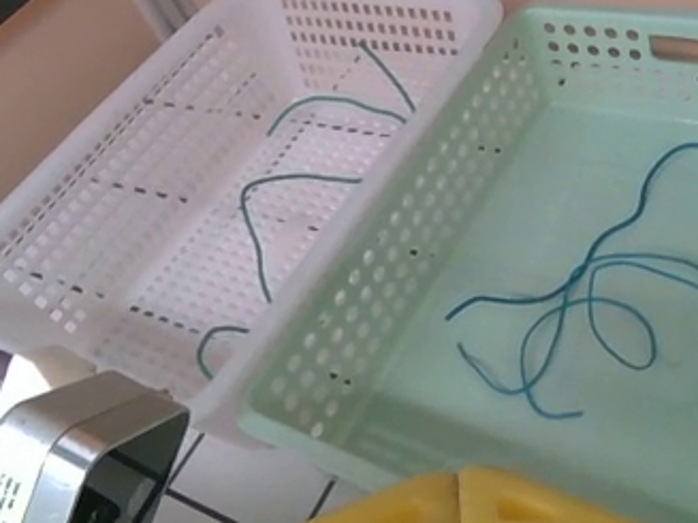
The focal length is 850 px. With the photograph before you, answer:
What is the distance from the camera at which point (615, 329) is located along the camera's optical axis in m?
0.46

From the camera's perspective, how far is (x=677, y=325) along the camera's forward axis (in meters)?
0.45

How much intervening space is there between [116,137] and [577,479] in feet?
1.32

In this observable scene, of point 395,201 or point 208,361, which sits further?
point 208,361

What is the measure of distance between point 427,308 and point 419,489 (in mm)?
438

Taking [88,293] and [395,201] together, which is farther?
[88,293]

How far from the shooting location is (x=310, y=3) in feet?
2.11

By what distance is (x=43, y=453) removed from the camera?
0.18 metres

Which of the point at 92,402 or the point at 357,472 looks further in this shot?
the point at 357,472

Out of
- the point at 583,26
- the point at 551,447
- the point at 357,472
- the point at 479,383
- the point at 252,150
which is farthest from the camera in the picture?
the point at 252,150

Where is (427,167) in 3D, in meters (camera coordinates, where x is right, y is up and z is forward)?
(0.048, 0.056, 0.503)

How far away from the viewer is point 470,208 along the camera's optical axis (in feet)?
1.79

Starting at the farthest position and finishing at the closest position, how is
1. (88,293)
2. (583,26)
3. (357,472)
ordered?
(88,293) → (583,26) → (357,472)

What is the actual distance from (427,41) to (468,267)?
0.17 m

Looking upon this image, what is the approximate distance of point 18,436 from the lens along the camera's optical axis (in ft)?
0.58

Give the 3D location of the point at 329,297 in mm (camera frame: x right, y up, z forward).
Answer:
(-9, -19, 459)

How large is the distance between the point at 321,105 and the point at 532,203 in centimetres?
22.8

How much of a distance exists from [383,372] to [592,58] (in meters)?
0.25

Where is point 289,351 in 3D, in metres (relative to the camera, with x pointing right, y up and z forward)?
(-0.030, -0.046, 0.444)

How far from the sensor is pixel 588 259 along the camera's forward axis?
19.57 inches

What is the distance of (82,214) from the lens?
61.9cm

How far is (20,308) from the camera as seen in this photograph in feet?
1.92

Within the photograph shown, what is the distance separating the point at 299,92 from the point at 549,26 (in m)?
0.24
